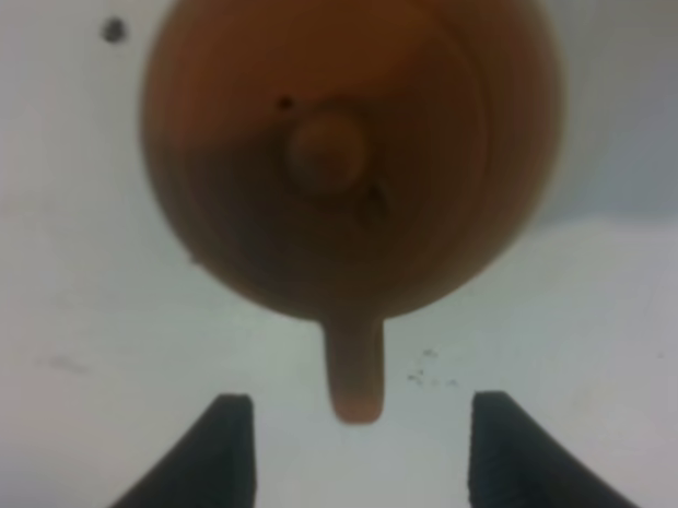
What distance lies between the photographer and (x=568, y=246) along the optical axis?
193mm

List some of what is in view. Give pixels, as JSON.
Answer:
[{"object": "handle", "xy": [355, 368]}, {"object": "brown teapot", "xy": [347, 156]}]

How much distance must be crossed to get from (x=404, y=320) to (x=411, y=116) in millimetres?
62

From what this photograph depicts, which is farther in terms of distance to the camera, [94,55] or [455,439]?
[455,439]

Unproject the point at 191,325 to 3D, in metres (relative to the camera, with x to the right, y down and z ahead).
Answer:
(-0.046, 0.022, 0.208)

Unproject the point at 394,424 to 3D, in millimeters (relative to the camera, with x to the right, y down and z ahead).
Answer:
(18, 54, 213)

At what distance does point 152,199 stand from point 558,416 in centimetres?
14.0

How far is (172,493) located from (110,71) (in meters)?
0.139

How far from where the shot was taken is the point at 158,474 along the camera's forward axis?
0.294 ft

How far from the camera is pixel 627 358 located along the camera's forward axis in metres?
0.201

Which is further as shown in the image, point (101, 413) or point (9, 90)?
point (101, 413)

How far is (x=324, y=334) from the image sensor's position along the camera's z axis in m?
0.204

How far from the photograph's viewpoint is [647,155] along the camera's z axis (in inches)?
7.28

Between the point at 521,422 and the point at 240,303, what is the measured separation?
118 mm

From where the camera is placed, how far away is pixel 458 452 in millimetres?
214

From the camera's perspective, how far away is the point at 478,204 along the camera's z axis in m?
0.190

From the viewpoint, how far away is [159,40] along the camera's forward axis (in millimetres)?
185
